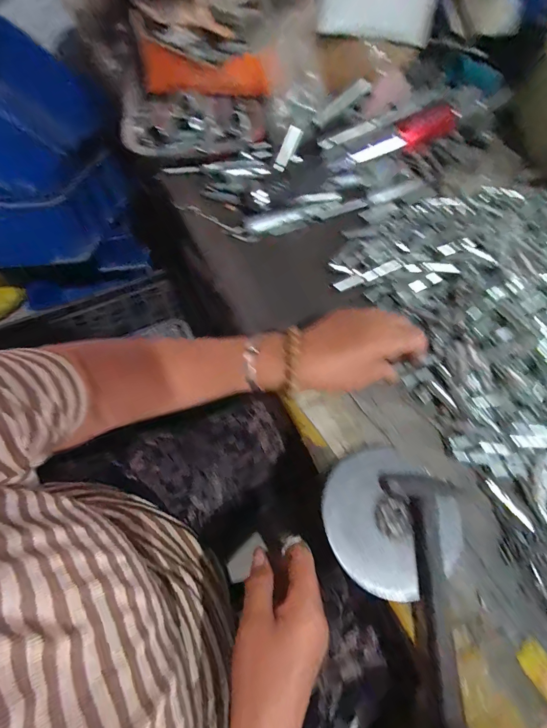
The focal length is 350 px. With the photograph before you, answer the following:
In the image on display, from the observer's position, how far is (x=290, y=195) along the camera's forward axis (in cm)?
46.7

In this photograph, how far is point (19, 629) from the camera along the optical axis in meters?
0.197

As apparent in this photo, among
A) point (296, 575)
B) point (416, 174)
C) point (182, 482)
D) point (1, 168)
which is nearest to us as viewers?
point (296, 575)

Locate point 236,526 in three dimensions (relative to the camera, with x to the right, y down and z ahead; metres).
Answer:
(-0.051, 0.226, 0.493)

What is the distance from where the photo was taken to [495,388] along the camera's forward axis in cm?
35.8

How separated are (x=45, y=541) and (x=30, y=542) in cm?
1.2

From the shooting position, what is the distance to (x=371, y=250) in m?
0.447

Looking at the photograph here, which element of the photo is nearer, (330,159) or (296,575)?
(296,575)

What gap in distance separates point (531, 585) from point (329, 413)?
0.231 meters

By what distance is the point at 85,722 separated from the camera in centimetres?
19.6

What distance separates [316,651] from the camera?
275mm

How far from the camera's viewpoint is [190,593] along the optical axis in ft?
1.210

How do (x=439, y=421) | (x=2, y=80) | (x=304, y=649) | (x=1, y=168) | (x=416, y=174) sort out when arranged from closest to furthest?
(x=304, y=649) → (x=439, y=421) → (x=416, y=174) → (x=2, y=80) → (x=1, y=168)

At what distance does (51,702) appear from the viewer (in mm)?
191

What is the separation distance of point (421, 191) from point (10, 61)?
0.724 m

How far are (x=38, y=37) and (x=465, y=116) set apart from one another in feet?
2.938

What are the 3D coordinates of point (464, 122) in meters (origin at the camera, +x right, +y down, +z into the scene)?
(0.269, -0.341, 0.500)

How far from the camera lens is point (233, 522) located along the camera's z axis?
49.4cm

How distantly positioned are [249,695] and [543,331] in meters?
0.404

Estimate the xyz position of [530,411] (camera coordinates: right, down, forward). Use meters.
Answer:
(0.252, 0.047, 0.348)

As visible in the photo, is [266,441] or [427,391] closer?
[427,391]

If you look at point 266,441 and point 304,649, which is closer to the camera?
point 304,649

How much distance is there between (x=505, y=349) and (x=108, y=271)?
97.5 centimetres
